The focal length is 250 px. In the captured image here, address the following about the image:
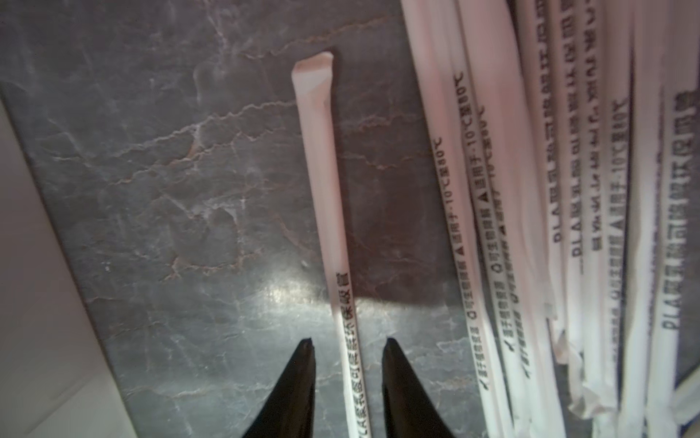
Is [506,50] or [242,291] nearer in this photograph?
[506,50]

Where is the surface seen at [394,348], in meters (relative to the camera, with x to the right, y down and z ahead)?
(0.017, 0.043, 0.087)

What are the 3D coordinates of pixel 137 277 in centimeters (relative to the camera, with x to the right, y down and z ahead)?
(-10.0, 2.8, 11.8)

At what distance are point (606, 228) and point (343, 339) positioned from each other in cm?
12.3

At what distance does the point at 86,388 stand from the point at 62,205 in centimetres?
8.7

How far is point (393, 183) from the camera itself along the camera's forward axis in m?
0.103

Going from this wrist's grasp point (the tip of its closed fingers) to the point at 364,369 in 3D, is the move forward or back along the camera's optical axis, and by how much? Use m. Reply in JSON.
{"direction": "forward", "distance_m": 0.029}

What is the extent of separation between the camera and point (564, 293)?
110mm

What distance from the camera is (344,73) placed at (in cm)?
9.4

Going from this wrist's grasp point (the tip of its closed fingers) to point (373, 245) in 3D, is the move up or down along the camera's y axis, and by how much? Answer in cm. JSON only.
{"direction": "up", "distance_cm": 3.9}

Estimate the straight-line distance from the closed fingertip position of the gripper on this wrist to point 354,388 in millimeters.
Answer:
45

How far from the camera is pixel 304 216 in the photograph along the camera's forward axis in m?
0.108

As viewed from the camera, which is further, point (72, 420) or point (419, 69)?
point (72, 420)

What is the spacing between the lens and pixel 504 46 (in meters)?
0.088

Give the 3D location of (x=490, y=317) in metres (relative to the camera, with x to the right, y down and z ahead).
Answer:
(0.067, 0.044, 0.114)

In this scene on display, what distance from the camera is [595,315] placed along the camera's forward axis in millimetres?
110

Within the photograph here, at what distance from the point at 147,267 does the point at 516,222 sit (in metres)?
0.166

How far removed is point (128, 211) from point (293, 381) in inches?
4.05

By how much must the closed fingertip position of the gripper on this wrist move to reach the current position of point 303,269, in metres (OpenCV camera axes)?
(-0.020, -0.028, 0.018)

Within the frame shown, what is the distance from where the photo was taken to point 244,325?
12.1 cm

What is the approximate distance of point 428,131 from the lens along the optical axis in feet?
0.319

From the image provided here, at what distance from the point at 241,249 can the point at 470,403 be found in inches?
5.33

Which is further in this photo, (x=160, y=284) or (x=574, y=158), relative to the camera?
(x=160, y=284)

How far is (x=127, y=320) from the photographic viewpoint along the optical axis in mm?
124

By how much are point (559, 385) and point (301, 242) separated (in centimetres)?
14.2
